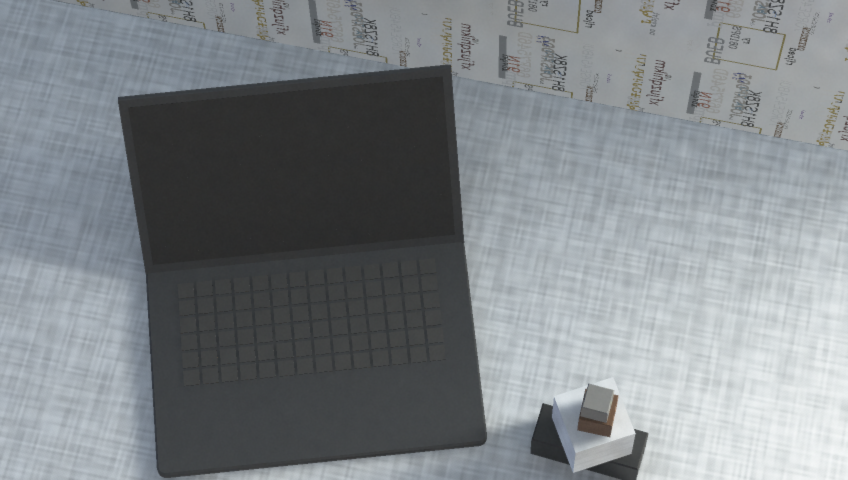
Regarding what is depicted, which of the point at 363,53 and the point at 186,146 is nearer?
the point at 186,146

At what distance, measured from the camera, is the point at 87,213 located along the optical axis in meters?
2.396

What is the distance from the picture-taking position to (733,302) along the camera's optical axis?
234.2 centimetres

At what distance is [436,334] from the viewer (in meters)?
2.320

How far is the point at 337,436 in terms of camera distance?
227.9 cm

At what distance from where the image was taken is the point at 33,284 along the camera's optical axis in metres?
2.364

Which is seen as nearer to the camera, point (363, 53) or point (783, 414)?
point (783, 414)

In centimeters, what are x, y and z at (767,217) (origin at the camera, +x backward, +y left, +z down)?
(-238.0, -35.4, -2.3)

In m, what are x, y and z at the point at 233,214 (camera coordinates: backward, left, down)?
(-2.325, 0.192, -0.026)

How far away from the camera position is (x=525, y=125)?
2.428 metres

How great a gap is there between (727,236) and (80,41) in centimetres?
72.1

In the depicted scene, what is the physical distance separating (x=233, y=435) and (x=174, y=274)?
7.31 inches

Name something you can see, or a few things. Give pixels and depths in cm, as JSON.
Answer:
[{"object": "cube", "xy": [586, 443], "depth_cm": 217.4}]

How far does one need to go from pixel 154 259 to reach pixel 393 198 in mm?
251

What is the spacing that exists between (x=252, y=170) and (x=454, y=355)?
0.898ft

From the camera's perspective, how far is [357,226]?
2.343m

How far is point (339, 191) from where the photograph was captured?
7.611ft

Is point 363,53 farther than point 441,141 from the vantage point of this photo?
Yes
